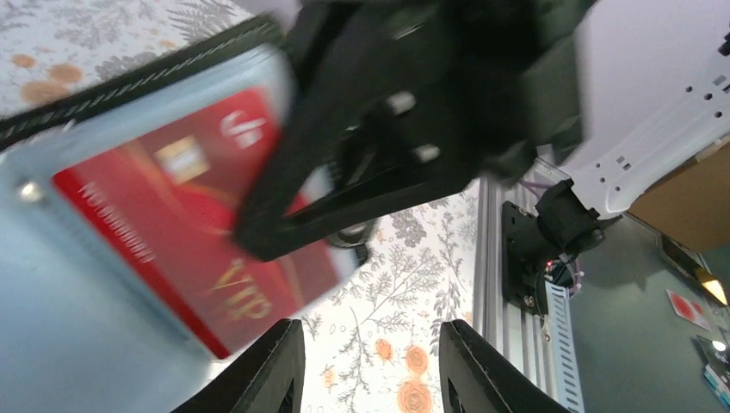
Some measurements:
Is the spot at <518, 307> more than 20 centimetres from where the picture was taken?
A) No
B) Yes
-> B) Yes
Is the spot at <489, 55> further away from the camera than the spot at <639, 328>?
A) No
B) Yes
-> A) No
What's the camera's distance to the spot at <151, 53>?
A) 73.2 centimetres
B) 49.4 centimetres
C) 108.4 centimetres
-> B) 49.4 centimetres
